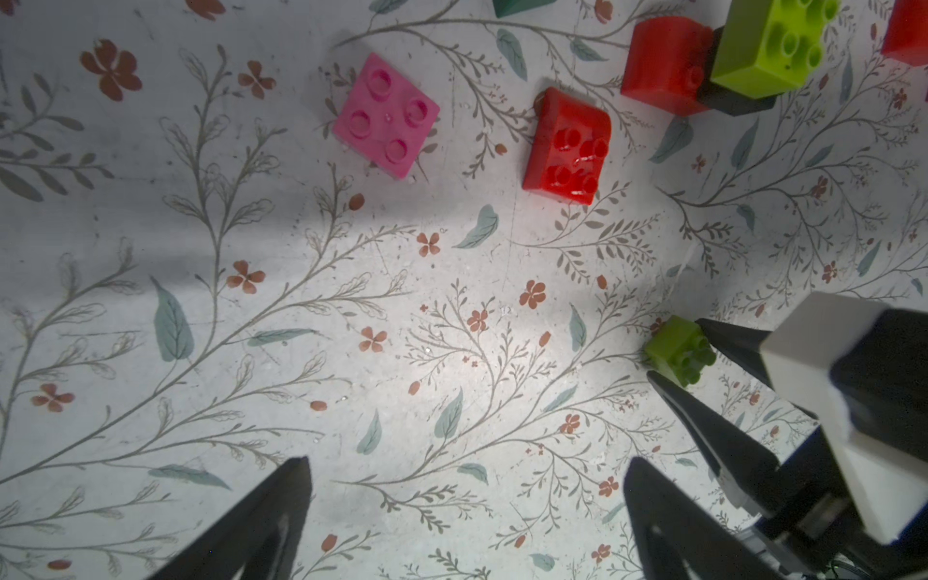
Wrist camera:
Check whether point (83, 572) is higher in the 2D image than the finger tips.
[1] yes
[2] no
[2] no
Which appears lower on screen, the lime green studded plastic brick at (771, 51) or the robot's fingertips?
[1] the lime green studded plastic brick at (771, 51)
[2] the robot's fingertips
[2] the robot's fingertips
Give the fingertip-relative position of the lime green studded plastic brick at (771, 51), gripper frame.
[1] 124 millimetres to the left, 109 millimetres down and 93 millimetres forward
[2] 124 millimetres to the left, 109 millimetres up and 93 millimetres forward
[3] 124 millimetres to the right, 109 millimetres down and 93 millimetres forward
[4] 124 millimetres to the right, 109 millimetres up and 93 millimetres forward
[4] 124 millimetres to the right, 109 millimetres up and 93 millimetres forward
